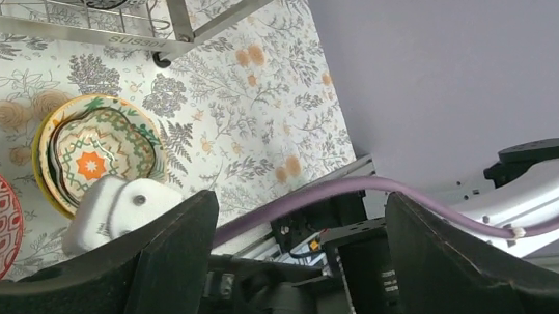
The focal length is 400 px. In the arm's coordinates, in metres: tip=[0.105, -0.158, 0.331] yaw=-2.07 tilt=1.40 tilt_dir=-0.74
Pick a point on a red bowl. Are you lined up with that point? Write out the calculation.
Red bowl: pixel (0, 218)
Where the gripper would land if it went straight down: (11, 258)
Gap right in the image ≈ -0.011 m
Gap up in the image ≈ 0.030 m
Image right, in the arm's axes = (cos(yaw), sin(yaw)) = (cos(-2.07), sin(-2.07)) = (-0.479, -0.878)
Image up, in the arm's axes = (-sin(yaw), cos(yaw)) = (0.878, -0.479)
Move = gap right · image right + gap up · image up = -0.011 · (-0.479, -0.878) + 0.030 · (0.878, -0.479) = (0.032, -0.005) m
Target = tip + move = (0.105, -0.158) + (0.032, -0.005) = (0.137, -0.163) m
Length of the move = √(0.032² + (-0.005)²) = 0.032 m
Lined up (within 0.02 m)? 0.032 ≥ 0.02, so no
